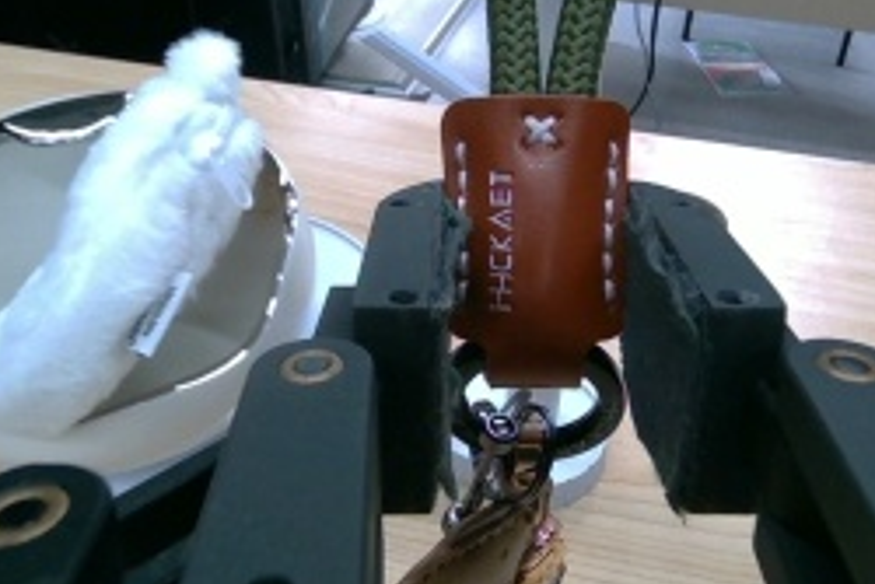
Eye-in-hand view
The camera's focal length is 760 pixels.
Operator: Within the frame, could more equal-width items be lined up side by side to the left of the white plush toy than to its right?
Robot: no
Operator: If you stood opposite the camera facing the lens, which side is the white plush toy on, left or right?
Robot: right
